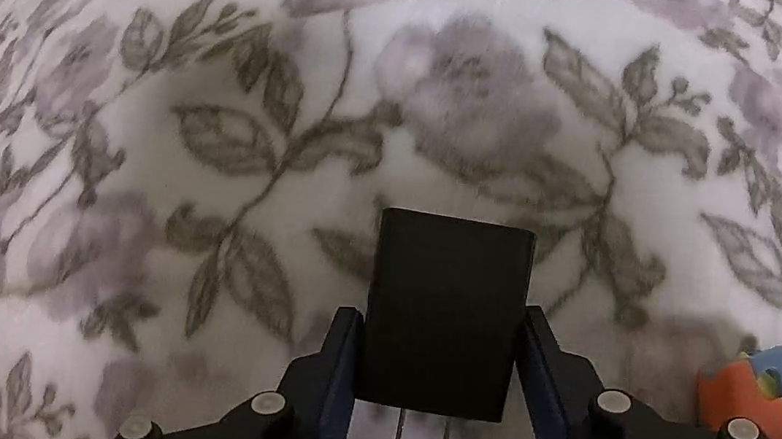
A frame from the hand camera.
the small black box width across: 3.8 cm
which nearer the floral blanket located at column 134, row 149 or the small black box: the small black box
